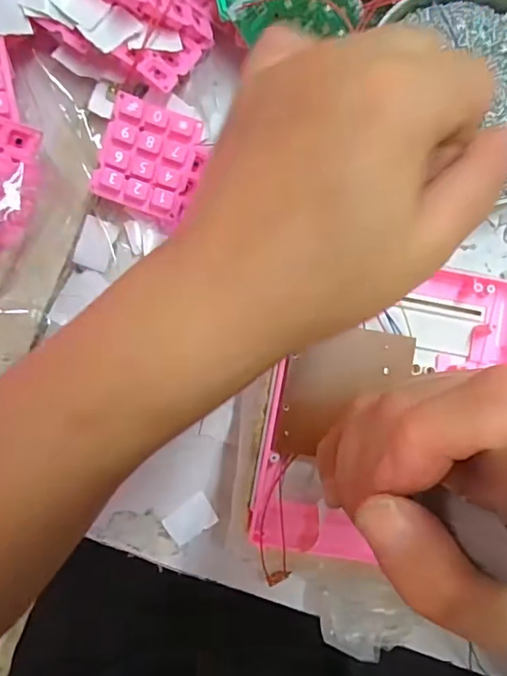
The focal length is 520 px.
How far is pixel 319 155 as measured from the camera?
13.9 centimetres

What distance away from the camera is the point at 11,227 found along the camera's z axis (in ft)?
0.906

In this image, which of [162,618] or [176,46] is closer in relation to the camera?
[176,46]

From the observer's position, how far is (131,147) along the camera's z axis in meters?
0.289

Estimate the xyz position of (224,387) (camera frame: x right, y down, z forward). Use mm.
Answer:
(-9, 15, 157)

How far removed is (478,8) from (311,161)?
272mm

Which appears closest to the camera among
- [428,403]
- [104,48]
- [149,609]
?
[428,403]

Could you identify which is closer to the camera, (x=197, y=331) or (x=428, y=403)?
(x=428, y=403)

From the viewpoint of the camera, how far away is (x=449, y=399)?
0.428 feet

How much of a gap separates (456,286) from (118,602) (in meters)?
0.284

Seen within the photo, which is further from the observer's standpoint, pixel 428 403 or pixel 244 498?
pixel 244 498

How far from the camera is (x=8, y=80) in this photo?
0.265m

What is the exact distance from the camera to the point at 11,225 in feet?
0.907

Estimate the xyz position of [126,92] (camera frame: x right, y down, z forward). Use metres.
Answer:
(-0.070, -0.136, 0.287)

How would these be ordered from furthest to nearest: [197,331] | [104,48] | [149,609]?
[149,609] → [104,48] → [197,331]

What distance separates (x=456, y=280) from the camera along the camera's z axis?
29.2 centimetres

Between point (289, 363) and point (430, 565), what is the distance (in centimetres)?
15.6

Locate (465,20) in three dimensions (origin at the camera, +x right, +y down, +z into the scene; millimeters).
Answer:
(132, -197, 322)

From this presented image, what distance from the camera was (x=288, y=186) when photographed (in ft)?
0.467

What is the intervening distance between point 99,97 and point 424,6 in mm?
206

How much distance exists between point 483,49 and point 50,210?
283 millimetres

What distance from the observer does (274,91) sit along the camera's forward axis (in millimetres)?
153

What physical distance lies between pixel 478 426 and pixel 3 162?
0.813ft
